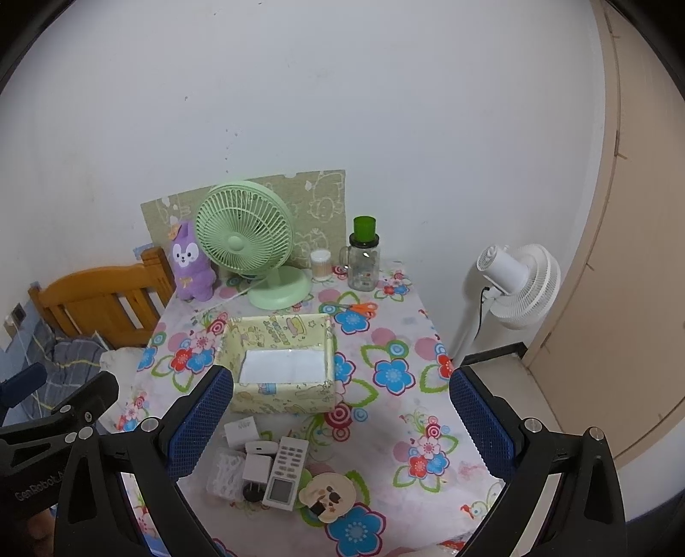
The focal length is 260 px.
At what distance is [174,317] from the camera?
0.627 meters

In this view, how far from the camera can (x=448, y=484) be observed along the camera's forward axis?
0.307 meters

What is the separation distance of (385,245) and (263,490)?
0.701 m

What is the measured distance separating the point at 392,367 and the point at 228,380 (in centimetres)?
43.5

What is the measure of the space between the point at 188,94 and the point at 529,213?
1.140 meters

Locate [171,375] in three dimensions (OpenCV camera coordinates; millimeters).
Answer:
(-376, 183, 480)

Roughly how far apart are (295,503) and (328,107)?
79.0 centimetres

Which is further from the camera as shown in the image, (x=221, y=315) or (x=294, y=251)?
(x=294, y=251)

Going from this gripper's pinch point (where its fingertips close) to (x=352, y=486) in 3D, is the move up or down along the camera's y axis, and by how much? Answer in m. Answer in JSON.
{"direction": "down", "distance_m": 0.250}

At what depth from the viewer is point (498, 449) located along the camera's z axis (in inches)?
2.46

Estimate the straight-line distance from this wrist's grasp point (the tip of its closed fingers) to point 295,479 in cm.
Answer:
30.2

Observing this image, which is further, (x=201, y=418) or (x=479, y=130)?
(x=479, y=130)

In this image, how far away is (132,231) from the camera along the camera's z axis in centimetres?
61.7

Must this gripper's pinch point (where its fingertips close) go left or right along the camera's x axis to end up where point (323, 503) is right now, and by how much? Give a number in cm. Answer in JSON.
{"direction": "left", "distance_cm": 2.6}

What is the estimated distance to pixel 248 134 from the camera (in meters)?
0.535

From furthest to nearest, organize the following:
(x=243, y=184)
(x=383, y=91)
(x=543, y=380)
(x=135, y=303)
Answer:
1. (x=543, y=380)
2. (x=135, y=303)
3. (x=383, y=91)
4. (x=243, y=184)

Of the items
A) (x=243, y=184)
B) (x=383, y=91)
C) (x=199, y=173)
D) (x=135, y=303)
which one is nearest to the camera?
(x=243, y=184)

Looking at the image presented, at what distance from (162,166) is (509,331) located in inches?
64.54

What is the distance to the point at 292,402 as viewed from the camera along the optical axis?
0.389 meters

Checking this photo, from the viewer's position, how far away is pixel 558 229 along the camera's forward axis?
81.3 cm

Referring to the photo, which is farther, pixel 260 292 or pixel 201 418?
pixel 260 292

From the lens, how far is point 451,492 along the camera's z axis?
29.5 cm

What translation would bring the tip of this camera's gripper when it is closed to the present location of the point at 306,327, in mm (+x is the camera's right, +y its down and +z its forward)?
(-65, 28, 364)

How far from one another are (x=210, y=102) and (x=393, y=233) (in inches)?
24.83

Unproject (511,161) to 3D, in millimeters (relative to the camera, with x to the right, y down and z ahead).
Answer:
(549, -424, 636)

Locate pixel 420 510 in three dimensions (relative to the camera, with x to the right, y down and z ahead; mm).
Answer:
(119, 323, 279)

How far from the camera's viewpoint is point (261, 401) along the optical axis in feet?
1.263
